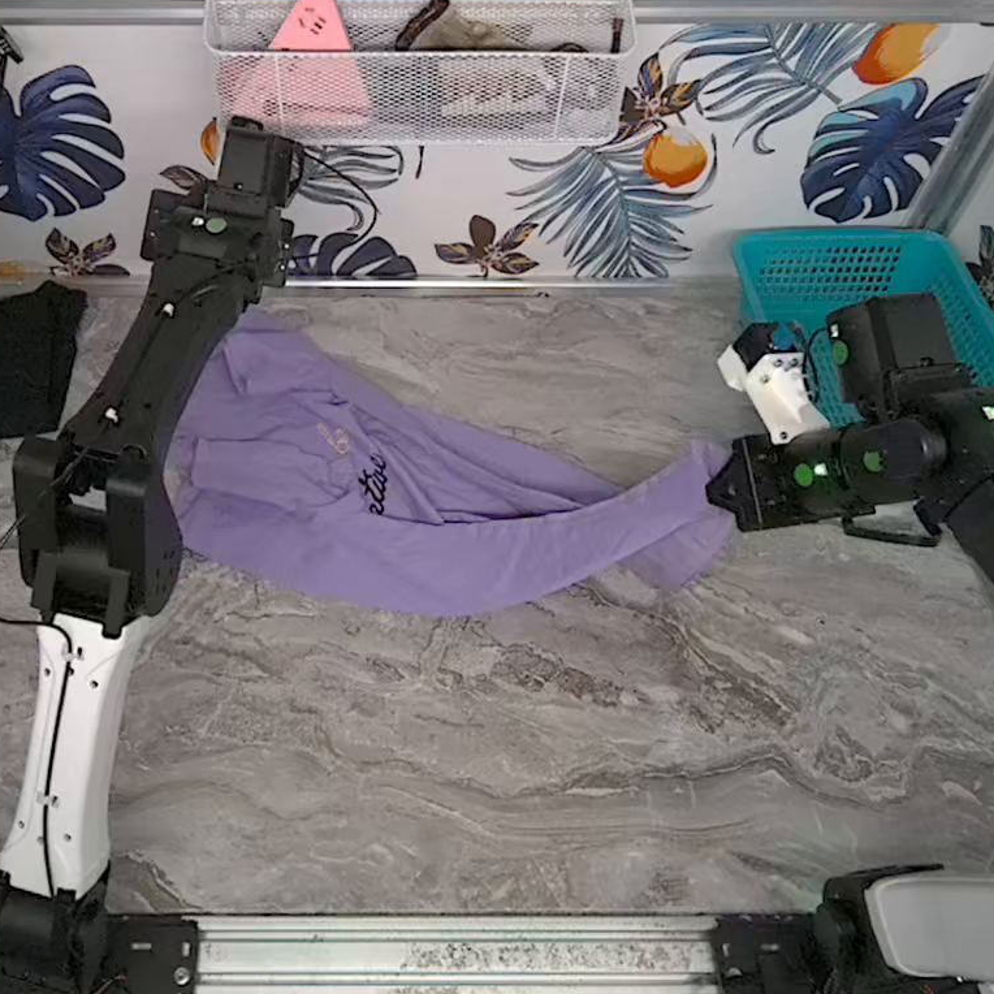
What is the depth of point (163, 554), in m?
0.644
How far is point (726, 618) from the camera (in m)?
0.959
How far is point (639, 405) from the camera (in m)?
1.129
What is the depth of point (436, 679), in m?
0.919
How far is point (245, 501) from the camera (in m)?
1.019
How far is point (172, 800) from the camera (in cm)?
85.1
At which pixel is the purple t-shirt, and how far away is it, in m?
(319, 474), 1.051 m
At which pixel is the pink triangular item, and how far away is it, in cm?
(310, 73), 88.3 cm
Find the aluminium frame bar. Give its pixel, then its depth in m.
(441, 1), 0.918 m
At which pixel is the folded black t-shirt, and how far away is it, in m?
(11, 349), 1.139 m
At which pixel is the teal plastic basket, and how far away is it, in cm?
(800, 280), 118.7 cm
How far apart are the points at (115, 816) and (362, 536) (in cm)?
33.8
